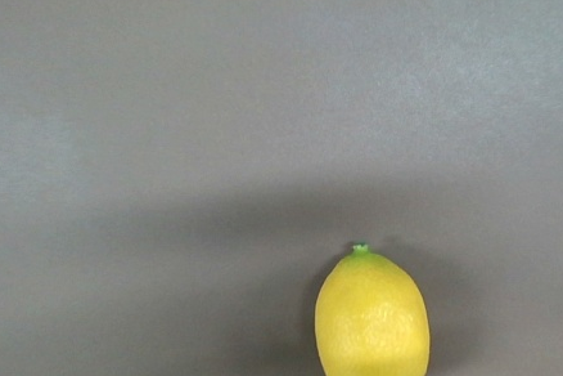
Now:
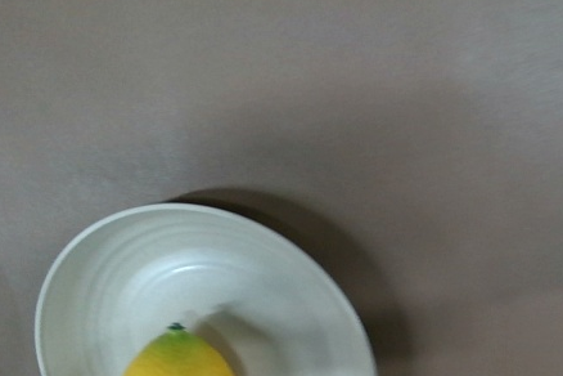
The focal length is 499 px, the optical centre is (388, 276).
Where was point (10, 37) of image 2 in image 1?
out of view
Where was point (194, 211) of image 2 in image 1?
out of view
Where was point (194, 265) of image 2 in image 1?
out of view
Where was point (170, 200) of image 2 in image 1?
out of view
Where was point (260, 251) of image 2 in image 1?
out of view
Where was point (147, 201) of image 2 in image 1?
out of view
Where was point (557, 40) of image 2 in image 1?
out of view
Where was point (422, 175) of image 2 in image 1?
out of view
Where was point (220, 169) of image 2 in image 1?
out of view
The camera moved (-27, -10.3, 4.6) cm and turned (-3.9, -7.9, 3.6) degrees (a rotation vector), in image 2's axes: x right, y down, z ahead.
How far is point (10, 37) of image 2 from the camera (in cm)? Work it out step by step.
Match in image 1: out of view, so can't triangulate
Depth: about 25.2 cm
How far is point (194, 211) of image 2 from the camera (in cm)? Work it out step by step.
Match in image 1: out of view, so can't triangulate
Depth: about 25.3 cm
